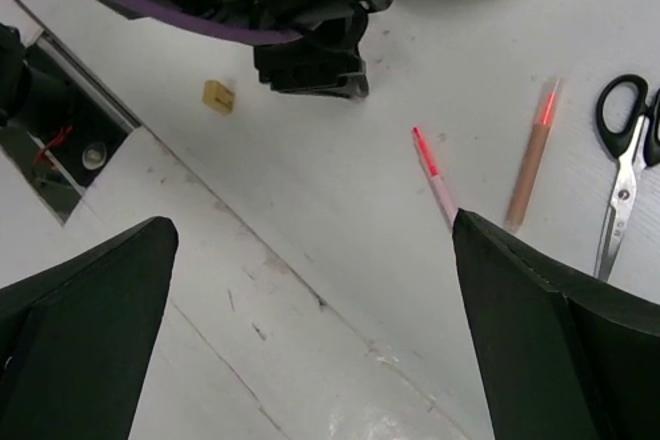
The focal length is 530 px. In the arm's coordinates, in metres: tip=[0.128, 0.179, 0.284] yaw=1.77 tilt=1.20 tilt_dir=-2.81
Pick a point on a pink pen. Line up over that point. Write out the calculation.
Pink pen: pixel (428, 163)
Going straight down, the gripper lands at: (448, 284)
Gap right in the picture ≈ -0.007 m
Gap up in the picture ≈ 0.091 m
Picture right, in the arm's axes = (cos(yaw), sin(yaw)) = (cos(1.77), sin(1.77)) = (-0.198, 0.980)
Picture up, in the arm's axes = (-sin(yaw), cos(yaw)) = (-0.980, -0.198)
Move = gap right × picture right + gap up × picture up = -0.007 × (-0.198, 0.980) + 0.091 × (-0.980, -0.198) = (-0.088, -0.025) m
Target = tip + move = (0.128, 0.179) + (-0.088, -0.025) = (0.040, 0.154) m
Length of the move = √((-0.088)² + (-0.025)²) = 0.091 m
Lined up before the move (within 0.02 m)? 0.091 ≥ 0.02, so no
